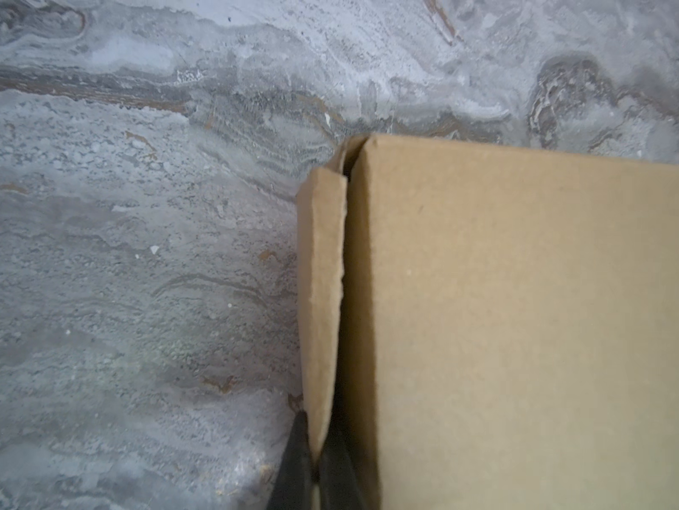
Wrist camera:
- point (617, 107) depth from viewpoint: 11 inches
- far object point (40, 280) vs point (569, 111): Point (569, 111)
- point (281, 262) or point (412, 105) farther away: Point (412, 105)
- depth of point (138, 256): 5 inches
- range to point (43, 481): 4 inches
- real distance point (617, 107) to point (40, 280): 17 inches
